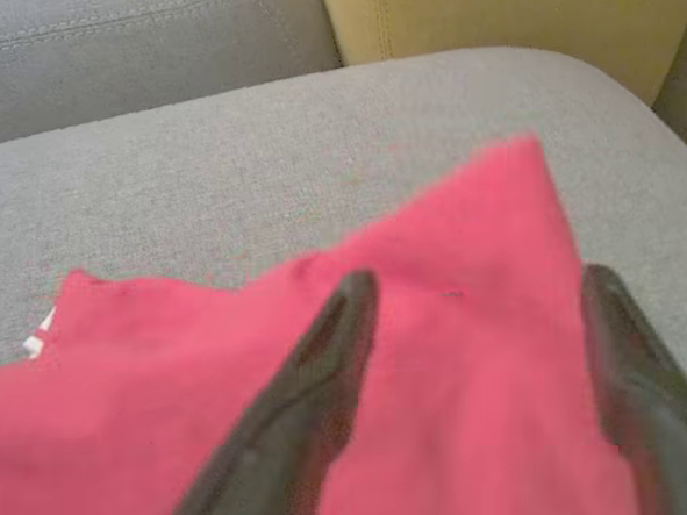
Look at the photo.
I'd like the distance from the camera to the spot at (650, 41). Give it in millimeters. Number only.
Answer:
430
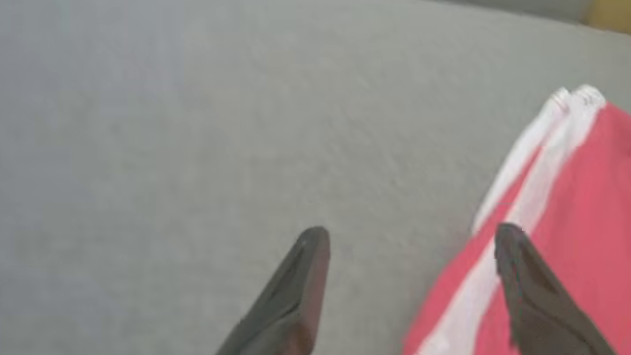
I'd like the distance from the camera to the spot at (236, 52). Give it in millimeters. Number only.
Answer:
300
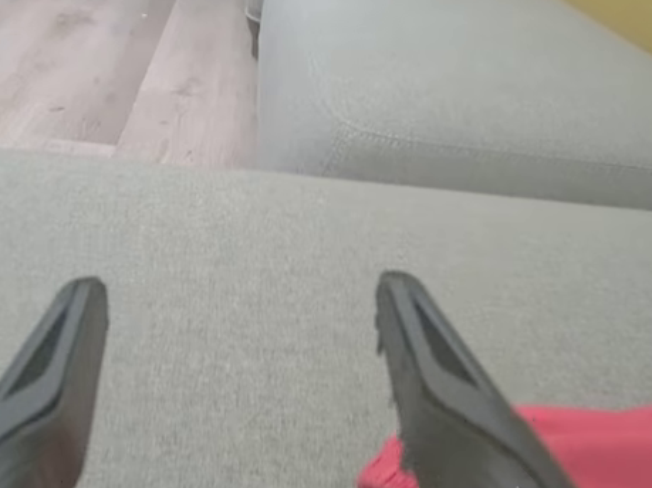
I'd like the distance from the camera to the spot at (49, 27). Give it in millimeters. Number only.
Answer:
1851
